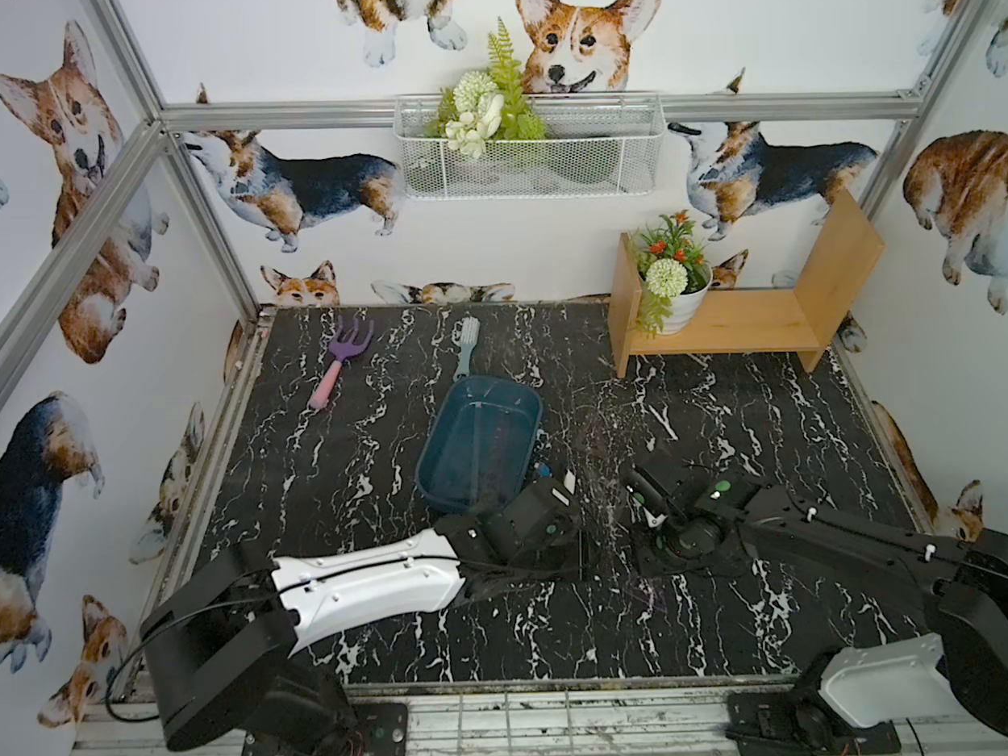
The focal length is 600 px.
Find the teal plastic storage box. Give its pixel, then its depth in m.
(480, 441), 1.029 m
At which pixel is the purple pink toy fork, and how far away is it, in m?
(343, 348), 1.175 m
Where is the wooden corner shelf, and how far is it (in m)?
(830, 269), 1.076 m
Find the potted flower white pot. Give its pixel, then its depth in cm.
(674, 268), 96.1 cm
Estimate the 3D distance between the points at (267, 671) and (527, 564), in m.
0.306
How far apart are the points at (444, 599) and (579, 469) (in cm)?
46.2
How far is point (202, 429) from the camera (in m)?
1.089
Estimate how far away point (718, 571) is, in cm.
88.9
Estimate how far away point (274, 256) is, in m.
1.178
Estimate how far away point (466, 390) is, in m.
1.022
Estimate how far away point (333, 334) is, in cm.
119.6
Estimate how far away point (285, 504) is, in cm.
96.4
